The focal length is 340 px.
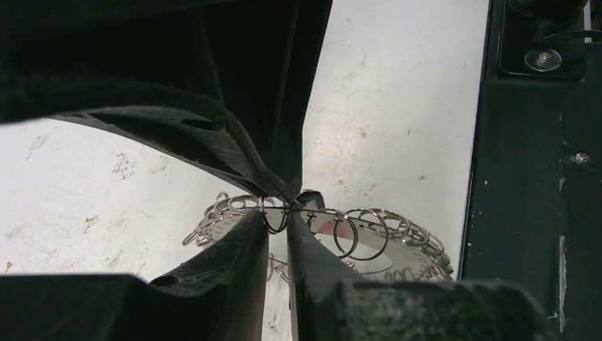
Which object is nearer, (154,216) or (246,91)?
(246,91)

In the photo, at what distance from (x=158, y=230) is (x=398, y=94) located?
0.911ft

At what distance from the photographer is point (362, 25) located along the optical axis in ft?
1.36

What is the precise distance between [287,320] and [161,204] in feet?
0.57

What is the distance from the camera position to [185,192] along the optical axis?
34.5cm

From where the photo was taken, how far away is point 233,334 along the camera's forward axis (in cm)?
7.3

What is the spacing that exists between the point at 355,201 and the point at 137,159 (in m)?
0.25

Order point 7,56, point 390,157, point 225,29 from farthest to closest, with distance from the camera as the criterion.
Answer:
point 390,157 > point 225,29 > point 7,56

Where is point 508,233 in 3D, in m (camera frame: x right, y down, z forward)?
(0.163, 0.050, 0.273)

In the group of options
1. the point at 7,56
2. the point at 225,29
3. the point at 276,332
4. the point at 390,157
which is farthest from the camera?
the point at 390,157

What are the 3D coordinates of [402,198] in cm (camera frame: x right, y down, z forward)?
(8.9, 2.5, 30.3)

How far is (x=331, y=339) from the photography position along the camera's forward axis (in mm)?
32

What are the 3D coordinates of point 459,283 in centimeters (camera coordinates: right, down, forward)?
(1.5, 1.1, 3.3)

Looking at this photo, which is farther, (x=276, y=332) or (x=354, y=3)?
(x=354, y=3)

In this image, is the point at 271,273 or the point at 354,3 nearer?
the point at 271,273

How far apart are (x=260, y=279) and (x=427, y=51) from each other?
0.34 meters

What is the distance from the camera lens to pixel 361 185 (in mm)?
315

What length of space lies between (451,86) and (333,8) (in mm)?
184

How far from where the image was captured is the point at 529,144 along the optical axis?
0.999ft

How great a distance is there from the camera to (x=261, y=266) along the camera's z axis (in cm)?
13.0

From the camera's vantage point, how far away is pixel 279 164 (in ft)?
0.36

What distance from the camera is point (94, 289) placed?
1.25 inches

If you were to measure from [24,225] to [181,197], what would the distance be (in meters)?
0.19
